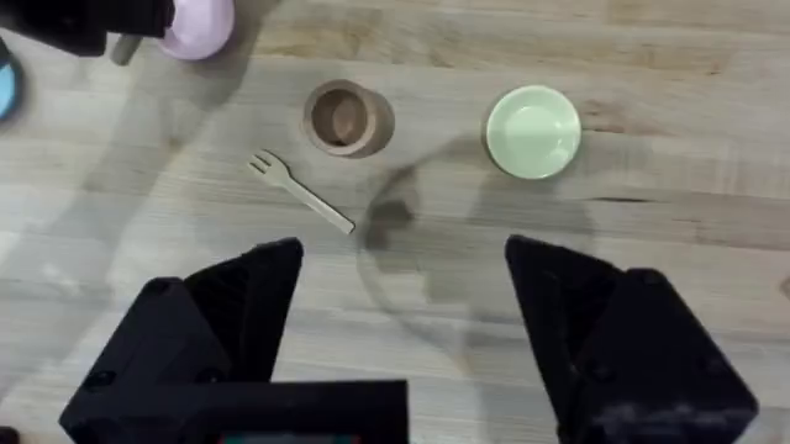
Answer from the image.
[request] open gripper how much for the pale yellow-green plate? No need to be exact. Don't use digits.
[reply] three inches
